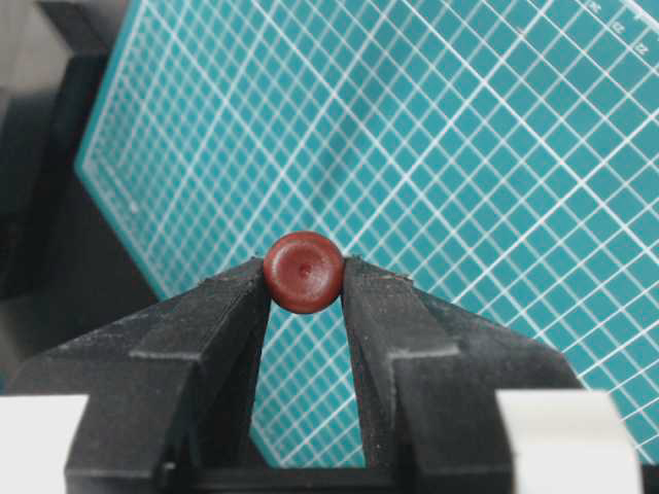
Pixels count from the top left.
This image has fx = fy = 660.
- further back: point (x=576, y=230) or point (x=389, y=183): point (x=389, y=183)
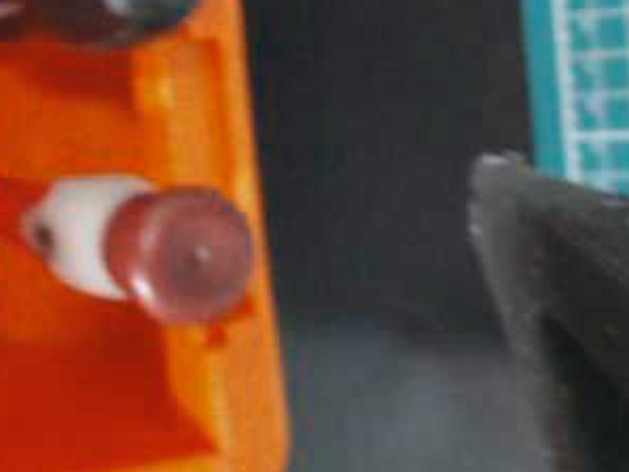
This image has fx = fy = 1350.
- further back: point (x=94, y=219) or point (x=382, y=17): point (x=382, y=17)
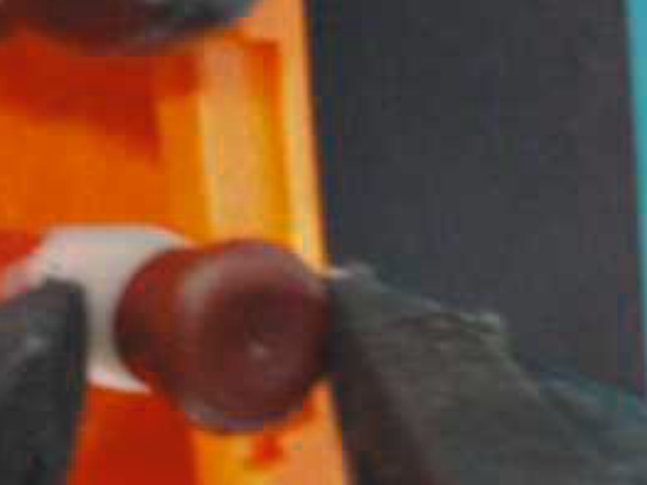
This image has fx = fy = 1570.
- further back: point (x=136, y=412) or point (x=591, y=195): point (x=591, y=195)
